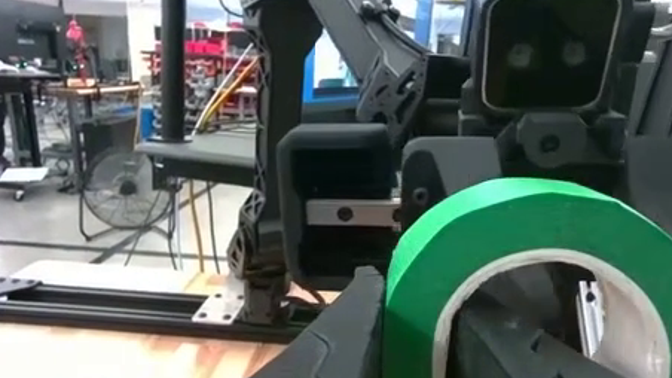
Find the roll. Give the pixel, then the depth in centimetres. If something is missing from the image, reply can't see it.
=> (541, 258), 9 cm
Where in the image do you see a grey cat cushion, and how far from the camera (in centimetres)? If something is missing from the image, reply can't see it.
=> can't see it
